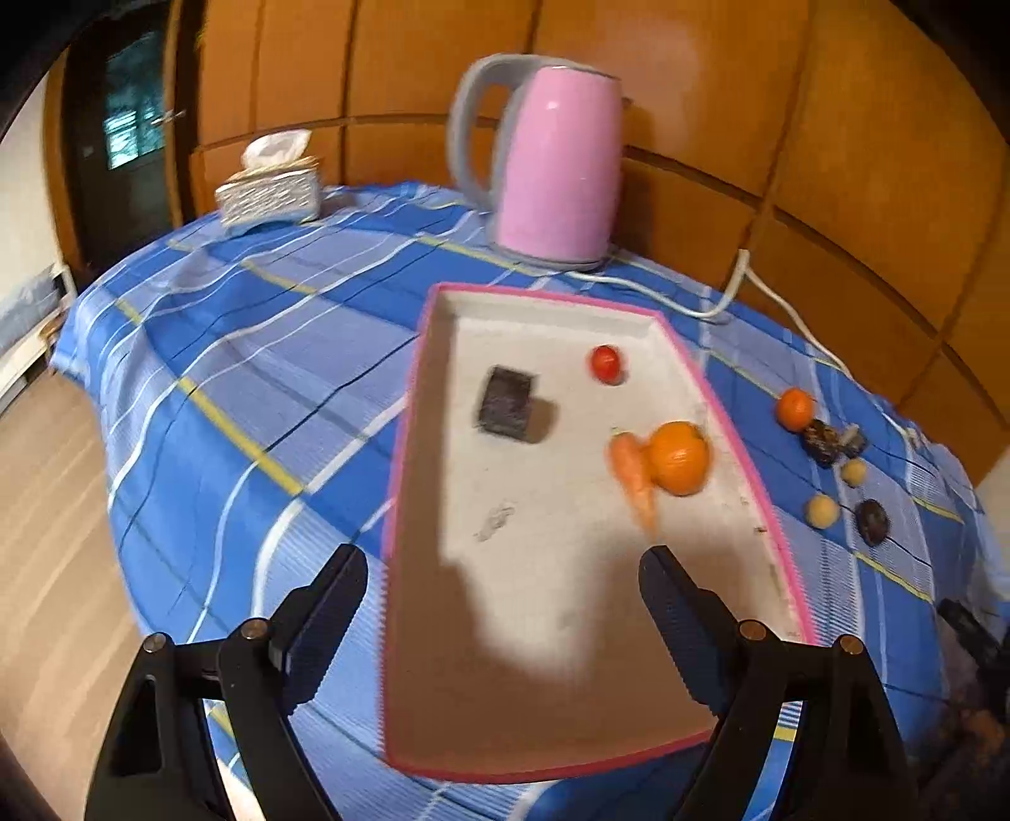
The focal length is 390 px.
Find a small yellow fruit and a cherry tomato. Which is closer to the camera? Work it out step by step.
Small yellow fruit: pixel (822, 508), depth ≈ 20.1 cm
Cherry tomato: pixel (605, 360), depth ≈ 25.1 cm
Depths: 20.1 < 25.1
Closer to the camera: small yellow fruit
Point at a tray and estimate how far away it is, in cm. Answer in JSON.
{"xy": [528, 662], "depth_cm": 13.6}
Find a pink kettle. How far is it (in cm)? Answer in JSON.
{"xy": [555, 172], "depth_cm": 31.4}
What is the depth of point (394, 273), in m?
0.354
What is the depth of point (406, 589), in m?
0.150
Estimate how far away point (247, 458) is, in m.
0.182
